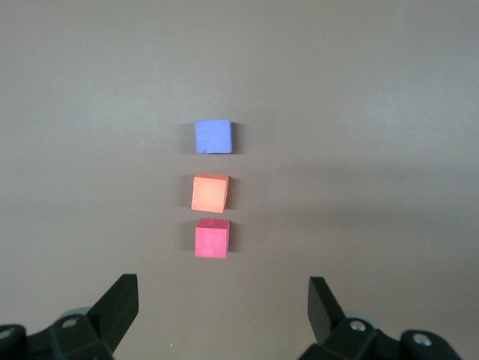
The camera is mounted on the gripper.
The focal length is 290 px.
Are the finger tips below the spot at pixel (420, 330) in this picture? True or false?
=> False.
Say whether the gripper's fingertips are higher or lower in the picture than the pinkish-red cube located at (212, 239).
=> The gripper's fingertips are lower in the picture.
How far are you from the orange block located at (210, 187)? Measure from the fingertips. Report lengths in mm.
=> It measures 384mm.
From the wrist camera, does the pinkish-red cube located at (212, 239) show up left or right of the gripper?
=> left
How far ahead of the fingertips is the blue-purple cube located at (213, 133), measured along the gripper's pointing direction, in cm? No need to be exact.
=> Looks like 37cm.
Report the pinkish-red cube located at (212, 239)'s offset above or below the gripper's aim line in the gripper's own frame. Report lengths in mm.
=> It's 80mm down in the gripper's frame.
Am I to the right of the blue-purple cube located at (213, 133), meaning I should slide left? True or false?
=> True.
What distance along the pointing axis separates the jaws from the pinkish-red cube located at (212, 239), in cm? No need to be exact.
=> About 39cm.
